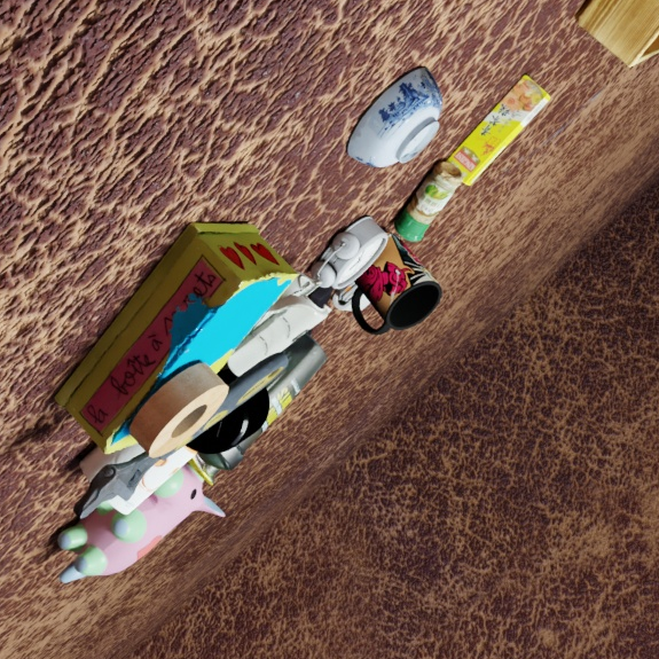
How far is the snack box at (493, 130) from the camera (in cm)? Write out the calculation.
Endpoints: (539, 85), (460, 170)
Physical size: about 14.6 cm
Size in pixels = sqrt((539 - 460)^2 + (170 - 85)^2) = 116 px
Focal length: about 1050 px
Distance = focal length * physical size / size in pixels = 1050 * 14.6 / 116 = 132.2 cm
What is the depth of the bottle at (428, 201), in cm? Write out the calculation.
Endpoints: (455, 164), (401, 239)
Physical size: about 11.7 cm
Size in pixels = sqrt((455 - 401)^2 + (239 - 164)^2) = 92 px
Distance = focal length * physical size / size in pixels = 1050 * 11.7 / 92 = 133.5 cm
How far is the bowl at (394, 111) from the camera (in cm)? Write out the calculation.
Endpoints: (431, 73), (357, 161)
Physical size: about 11.2 cm
Size in pixels = sqrt((431 - 357)^2 + (161 - 73)^2) = 115 px
Distance = focal length * physical size / size in pixels = 1050 * 11.2 / 115 = 102.3 cm
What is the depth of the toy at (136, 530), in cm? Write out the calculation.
Endpoints: (59, 579), (210, 498)
Physical size: about 22.4 cm
Size in pixels = sqrt((210 - 59)^2 + (579 - 498)^2) = 171 px
Distance = focal length * physical size / size in pixels = 1050 * 22.4 / 171 = 137.5 cm
